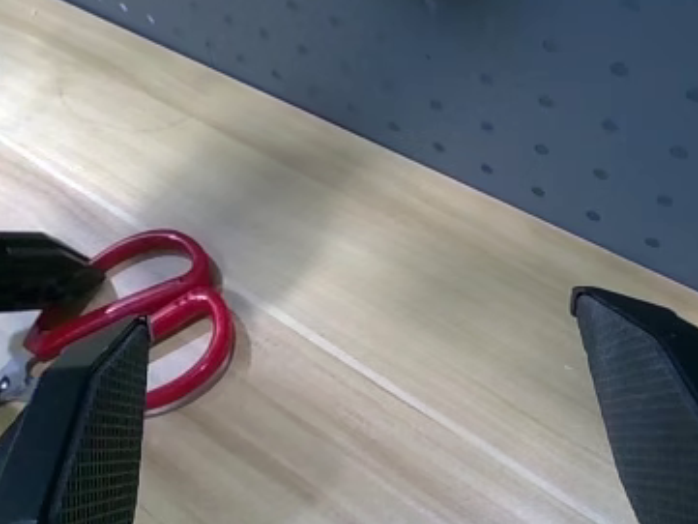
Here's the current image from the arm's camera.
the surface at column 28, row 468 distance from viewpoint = 9.7 centimeters
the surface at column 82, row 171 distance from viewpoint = 38.3 centimeters
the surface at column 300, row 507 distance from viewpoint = 26.9 centimeters
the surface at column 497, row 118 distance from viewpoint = 29.6 centimeters
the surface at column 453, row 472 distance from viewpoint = 26.9 centimeters
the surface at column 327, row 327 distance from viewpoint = 31.0 centimeters
